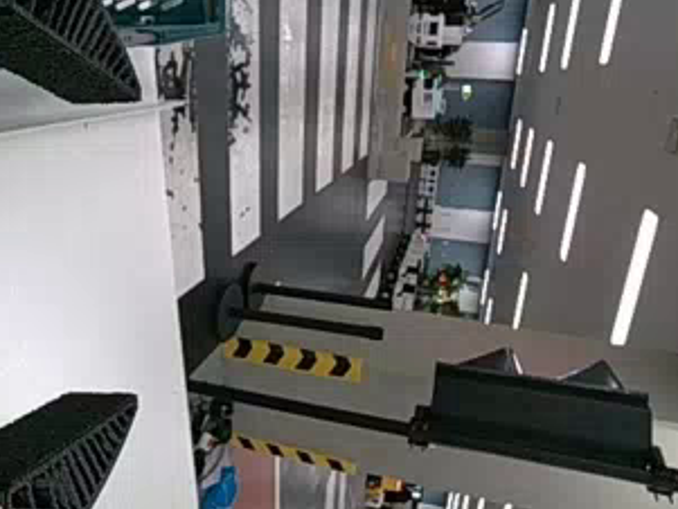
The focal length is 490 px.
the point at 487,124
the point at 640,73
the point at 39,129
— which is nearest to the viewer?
the point at 39,129

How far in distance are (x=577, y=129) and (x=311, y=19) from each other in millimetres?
4471

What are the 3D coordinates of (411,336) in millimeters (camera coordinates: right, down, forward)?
(437, 503, 3010)

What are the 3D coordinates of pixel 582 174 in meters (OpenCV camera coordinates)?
(2.964, -0.979, 6.016)

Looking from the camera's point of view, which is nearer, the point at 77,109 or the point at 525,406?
the point at 77,109

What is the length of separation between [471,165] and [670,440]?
13588 millimetres

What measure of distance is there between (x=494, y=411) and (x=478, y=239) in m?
14.543

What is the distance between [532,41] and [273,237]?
10.884 metres

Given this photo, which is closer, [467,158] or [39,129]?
[39,129]

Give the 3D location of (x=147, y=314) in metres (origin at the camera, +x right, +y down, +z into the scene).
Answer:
(-0.270, 0.084, 0.681)

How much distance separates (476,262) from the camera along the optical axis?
52.065ft

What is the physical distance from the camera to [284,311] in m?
3.375

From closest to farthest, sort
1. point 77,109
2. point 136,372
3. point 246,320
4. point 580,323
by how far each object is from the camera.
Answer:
point 77,109
point 136,372
point 246,320
point 580,323

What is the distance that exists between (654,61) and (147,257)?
4.840m

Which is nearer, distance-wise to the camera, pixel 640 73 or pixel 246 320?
pixel 246 320

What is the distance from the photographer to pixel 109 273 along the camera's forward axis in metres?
0.594

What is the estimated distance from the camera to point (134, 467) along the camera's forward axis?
699 mm

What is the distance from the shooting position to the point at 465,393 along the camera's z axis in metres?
1.775

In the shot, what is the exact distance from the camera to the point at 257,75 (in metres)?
2.773

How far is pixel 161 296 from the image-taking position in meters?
0.709

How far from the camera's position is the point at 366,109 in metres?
6.074

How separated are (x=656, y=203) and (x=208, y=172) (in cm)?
337.6

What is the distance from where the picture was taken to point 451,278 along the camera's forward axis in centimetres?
1117.6
